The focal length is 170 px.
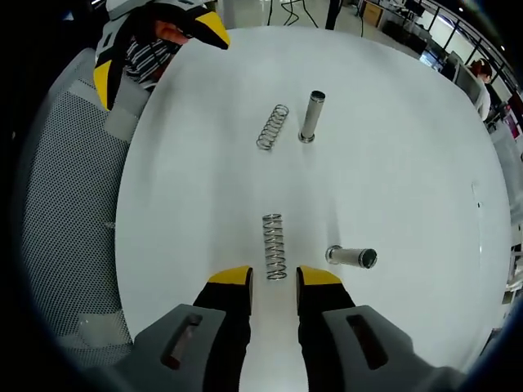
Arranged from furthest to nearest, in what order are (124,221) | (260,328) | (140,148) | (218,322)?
1. (140,148)
2. (124,221)
3. (260,328)
4. (218,322)

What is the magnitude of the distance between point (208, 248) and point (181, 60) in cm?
34.7

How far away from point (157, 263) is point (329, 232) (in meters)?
0.160

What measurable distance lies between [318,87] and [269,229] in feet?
0.617

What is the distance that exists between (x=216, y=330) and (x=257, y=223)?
0.098m

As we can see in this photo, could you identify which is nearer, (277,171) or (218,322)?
(218,322)

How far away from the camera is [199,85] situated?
0.200 metres

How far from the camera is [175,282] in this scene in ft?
0.412

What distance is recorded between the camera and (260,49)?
0.229 metres

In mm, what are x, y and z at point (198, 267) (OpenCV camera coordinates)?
(-59, 64, 130)

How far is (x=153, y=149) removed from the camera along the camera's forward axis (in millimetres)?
169

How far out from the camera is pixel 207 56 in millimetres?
230

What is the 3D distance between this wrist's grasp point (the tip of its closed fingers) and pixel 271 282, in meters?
0.010

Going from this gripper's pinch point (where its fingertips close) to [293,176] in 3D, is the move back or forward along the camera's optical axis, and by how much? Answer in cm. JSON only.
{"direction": "forward", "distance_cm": 2.8}

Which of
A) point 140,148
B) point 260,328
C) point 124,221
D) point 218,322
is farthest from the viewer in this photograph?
point 140,148

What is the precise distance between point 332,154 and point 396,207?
0.086 m

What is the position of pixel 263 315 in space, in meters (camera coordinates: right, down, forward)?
(-0.004, 0.101, 0.117)

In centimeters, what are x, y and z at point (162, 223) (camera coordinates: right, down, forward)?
(-10.1, 3.0, 14.2)

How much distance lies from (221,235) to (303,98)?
0.176 meters

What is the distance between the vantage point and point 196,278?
127mm

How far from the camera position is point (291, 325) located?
0.113 m

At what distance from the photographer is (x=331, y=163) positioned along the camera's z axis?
15.6 cm

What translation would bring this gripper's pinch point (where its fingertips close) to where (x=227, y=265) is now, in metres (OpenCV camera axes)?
(-0.037, -0.003, 0.005)

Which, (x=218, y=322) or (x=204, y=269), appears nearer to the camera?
(x=218, y=322)

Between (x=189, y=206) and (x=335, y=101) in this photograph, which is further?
(x=335, y=101)

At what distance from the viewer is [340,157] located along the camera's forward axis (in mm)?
158

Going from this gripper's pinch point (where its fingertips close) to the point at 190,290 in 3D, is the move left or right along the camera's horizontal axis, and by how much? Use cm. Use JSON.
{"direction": "left", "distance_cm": 7.2}
